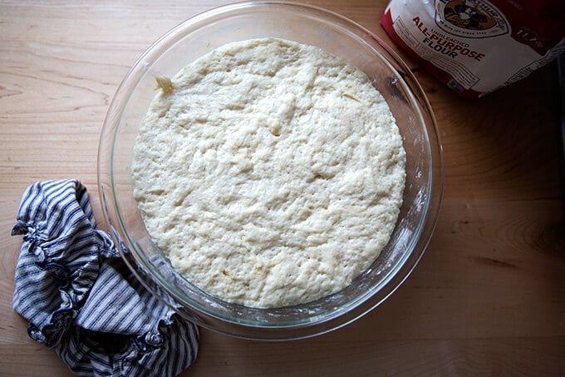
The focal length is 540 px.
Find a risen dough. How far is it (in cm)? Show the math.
Position in the image: (268, 173)
Edge pixels: (134, 151), (400, 193)
Size in the image = √((400 − 134)² + (193 − 151)²) = 269 px
True size ≈ 21.5 cm
Distance = focal length × true size / size in the image = 540 × 21.5 / 269 = 43.2 cm
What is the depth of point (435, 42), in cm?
43.4
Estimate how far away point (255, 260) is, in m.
0.42
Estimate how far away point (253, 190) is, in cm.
42.8
